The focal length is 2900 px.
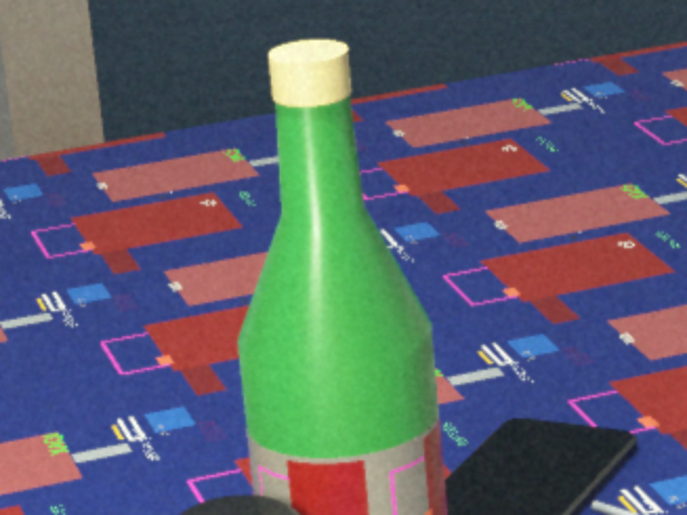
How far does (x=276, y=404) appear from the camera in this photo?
1115 millimetres

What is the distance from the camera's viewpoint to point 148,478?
1.474 meters

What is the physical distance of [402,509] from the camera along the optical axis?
112.8 cm

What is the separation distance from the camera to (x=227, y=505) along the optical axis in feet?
3.675

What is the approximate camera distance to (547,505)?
54.45 inches

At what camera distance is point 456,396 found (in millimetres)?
1535

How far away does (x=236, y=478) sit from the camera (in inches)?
57.64

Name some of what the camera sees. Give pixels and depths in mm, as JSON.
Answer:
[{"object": "phone", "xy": [526, 490], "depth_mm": 1400}, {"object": "bottle", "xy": [347, 415], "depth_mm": 1107}]

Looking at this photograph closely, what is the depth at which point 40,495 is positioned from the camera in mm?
1466
